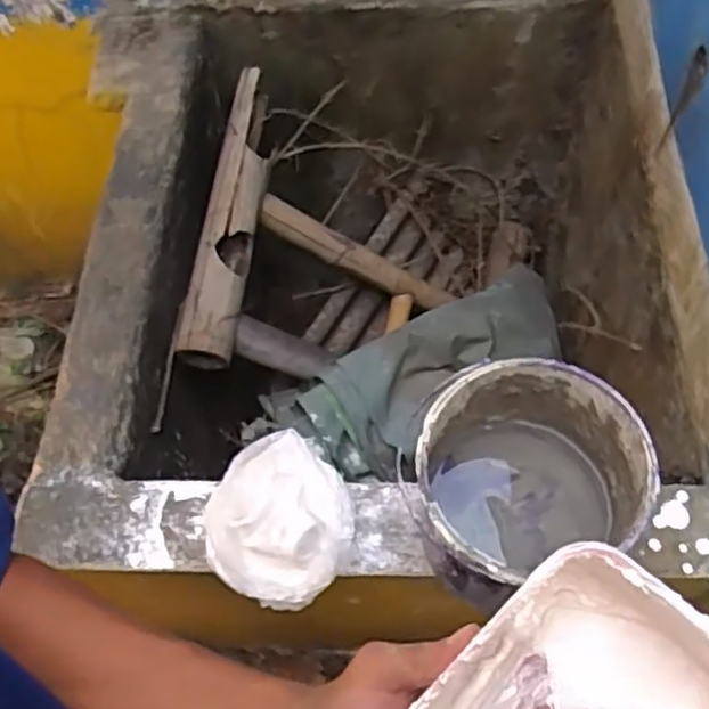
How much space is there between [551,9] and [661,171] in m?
0.391

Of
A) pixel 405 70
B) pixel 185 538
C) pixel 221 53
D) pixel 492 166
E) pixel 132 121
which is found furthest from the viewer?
pixel 492 166

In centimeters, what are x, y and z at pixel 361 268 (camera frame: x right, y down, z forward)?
(1.2, -14.5, 127.6)

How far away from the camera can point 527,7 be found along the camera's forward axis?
124.5 cm

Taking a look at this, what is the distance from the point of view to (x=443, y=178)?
1.489 m

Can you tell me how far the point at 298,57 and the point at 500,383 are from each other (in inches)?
29.36

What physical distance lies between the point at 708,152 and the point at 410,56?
562mm

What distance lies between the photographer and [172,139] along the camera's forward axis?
37.81 inches

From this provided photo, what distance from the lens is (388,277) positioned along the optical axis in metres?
1.326

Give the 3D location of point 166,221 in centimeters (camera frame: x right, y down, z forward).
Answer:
(-23.0, -16.3, 93.0)

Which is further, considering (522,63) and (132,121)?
(522,63)

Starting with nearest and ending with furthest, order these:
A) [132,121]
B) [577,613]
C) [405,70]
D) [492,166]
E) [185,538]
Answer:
[577,613]
[185,538]
[132,121]
[405,70]
[492,166]

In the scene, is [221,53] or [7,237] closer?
[221,53]

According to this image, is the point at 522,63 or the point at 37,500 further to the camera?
the point at 522,63

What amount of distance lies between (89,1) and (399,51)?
49.3 centimetres

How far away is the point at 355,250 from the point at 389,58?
1.072ft

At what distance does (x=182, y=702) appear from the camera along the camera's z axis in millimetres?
379

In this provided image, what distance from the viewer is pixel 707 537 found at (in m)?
0.775

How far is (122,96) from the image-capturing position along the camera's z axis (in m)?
1.004

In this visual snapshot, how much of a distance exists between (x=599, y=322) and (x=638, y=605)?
861 mm

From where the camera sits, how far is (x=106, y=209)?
90.8cm

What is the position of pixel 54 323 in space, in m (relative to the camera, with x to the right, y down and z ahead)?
(-0.607, -0.063, 1.531)

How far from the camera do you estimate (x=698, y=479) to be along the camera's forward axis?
32.66 inches
